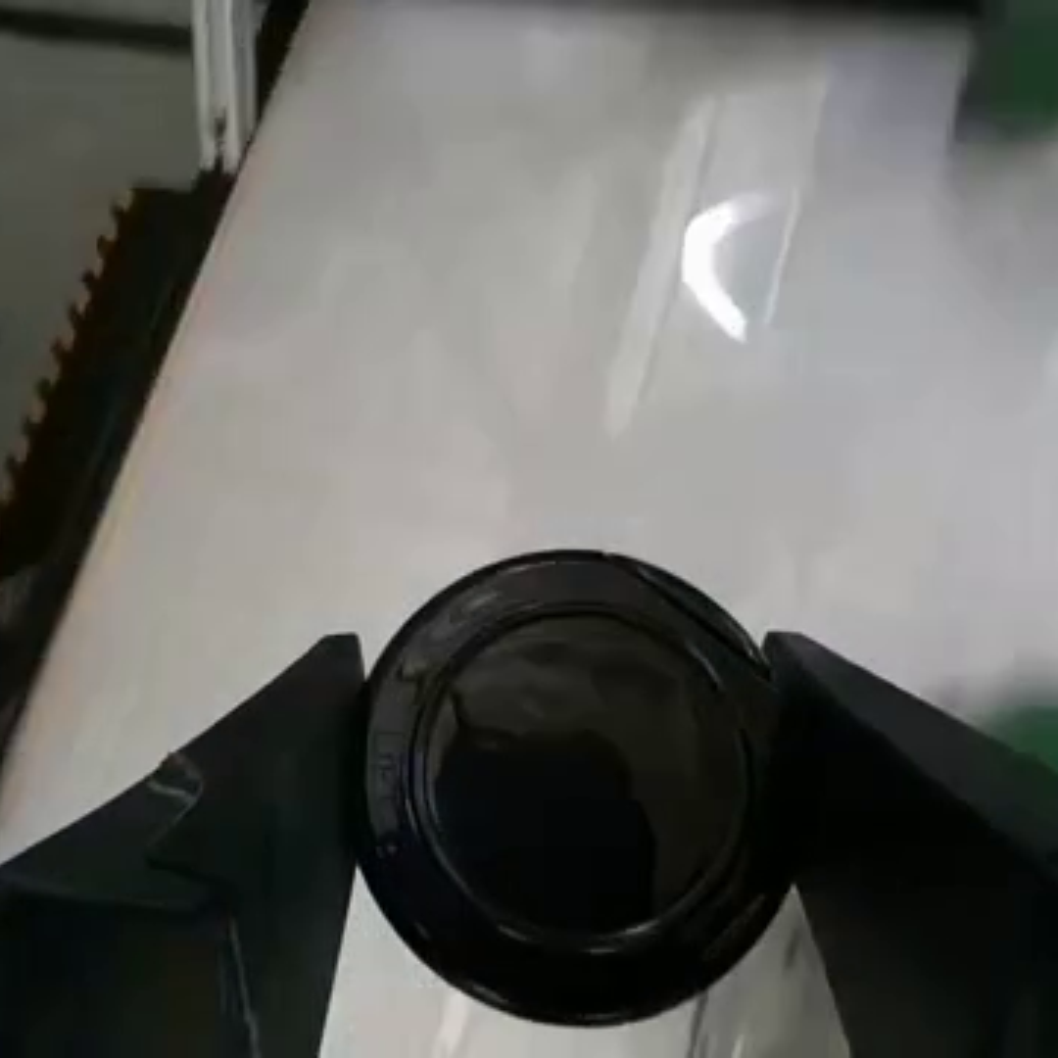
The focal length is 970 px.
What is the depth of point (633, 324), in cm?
38.2
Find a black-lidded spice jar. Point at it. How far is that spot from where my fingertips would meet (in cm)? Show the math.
Where the fingertips would meet: pixel (583, 694), depth ≈ 10.9 cm
Black-lidded spice jar: pixel (565, 771), depth ≈ 9.1 cm
Ahead = object depth − fingertip depth = 9.1 − 10.9 = -1.8 cm
Right of the fingertips ≈ -0.3 cm
Down from the fingertips ≈ 0.4 cm
Total distance = √(ahead² + right² + down²) = √((-1.8)² + (-0.3)² + 0.4²) = 1.9 cm
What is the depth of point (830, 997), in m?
0.296
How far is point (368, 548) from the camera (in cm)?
37.1
